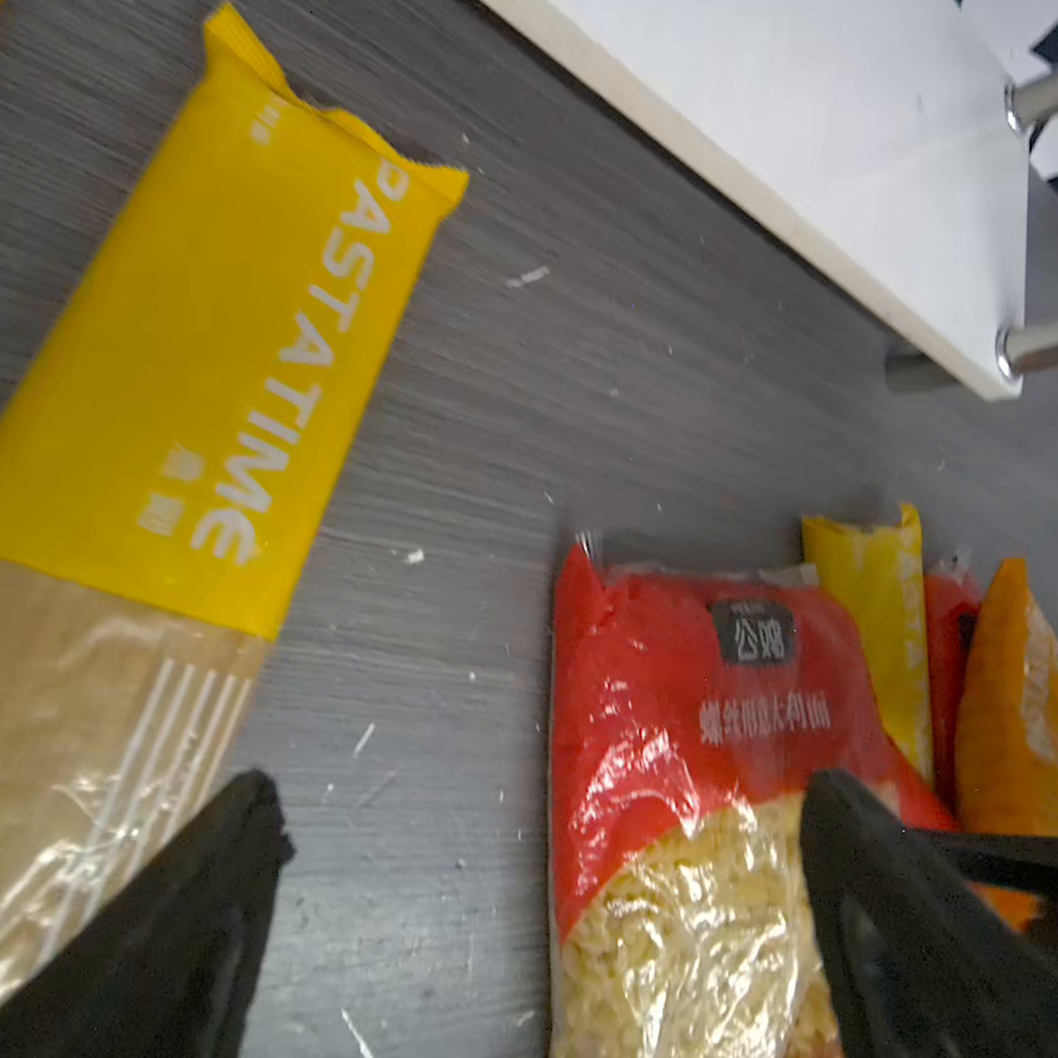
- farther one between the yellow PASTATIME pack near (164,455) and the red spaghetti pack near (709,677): the red spaghetti pack
